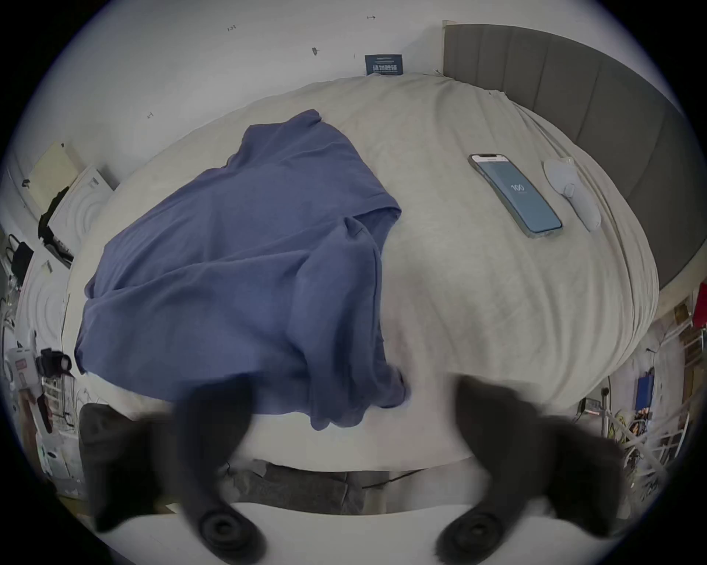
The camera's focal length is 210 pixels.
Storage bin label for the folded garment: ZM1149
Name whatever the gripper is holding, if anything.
It isn't holding anything.

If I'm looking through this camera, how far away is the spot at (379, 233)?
approximately 18.4 centimeters

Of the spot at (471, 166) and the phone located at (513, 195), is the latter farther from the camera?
no

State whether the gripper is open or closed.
Open.

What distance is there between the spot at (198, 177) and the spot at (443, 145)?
approximately 43.2 centimeters

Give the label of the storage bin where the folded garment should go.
The folded garment should go in the storage bin labelled ZM1149.

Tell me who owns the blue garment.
Can't tell from the photo.

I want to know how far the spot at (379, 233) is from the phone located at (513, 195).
approximately 17.7 centimeters

